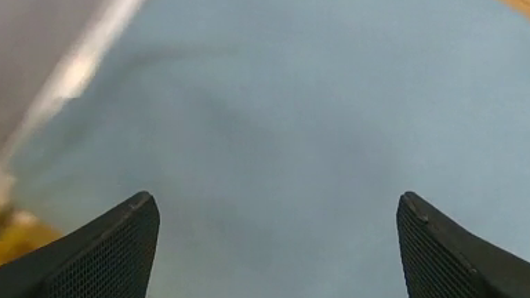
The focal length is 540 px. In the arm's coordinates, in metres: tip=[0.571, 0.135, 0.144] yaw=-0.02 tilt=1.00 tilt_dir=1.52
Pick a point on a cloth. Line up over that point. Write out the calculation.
Cloth: at (311, 72)
Spot straight below the gripper: (276, 205)
Offset right in the image ≈ 0.017 m
Offset up in the image ≈ 0.060 m
Image right, in the arm's axes = (cos(yaw), sin(yaw)) = (cos(-0.02), sin(-0.02)) = (1.000, -0.020)
Image up, in the arm's axes = (-sin(yaw), cos(yaw)) = (0.020, 1.000)
Move = offset right · image right + offset up · image up = 0.017 · (1.000, -0.020) + 0.060 · (0.020, 1.000) = (0.018, 0.060) m
Goal = tip + move = (0.571, 0.135) + (0.018, 0.060) = (0.589, 0.195) m
Distance to move = √(0.018² + 0.060²) = 0.063 m
Lined up before moving (within 0.02 m)? 0.063 ≥ 0.02, so no
